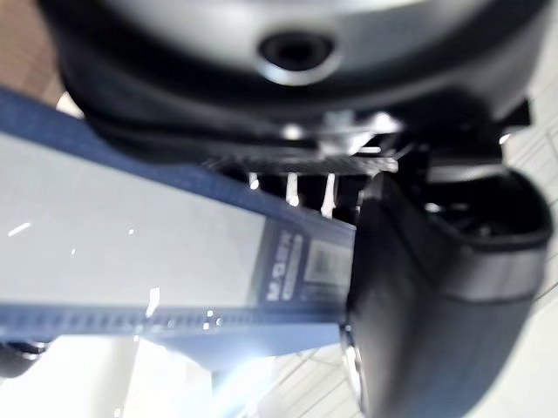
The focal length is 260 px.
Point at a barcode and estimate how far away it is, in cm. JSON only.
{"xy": [330, 260], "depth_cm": 9.4}
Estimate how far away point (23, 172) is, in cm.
4.8
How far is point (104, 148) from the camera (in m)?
0.056
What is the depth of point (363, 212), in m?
0.068
